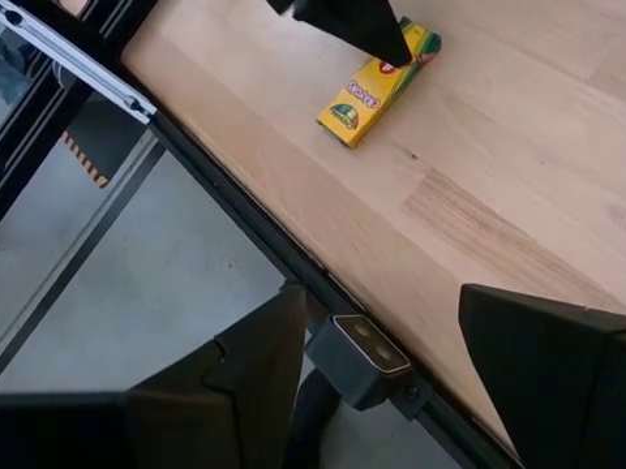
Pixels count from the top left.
### The surface at (261, 450) or the surface at (230, 275): which one is nearer the camera?
The surface at (261, 450)

### Say which is more distant from the camera: the surface at (343, 308) or the surface at (507, 249).
The surface at (343, 308)

### what is distance of the surface at (208, 401) to the camera
No need to be exact. Don't use digits.
Six centimetres

### What's the depth to the surface at (369, 383)? No need to be exact. Don't use digits.
Twenty-one centimetres

### Could you check if the surface at (517, 229) is closer to the camera than 10 centimetres? (Y/N)
N

### What distance is there between the surface at (208, 401) and the surface at (517, 229)? No need to be exact. Don't use digits.
Twenty-three centimetres

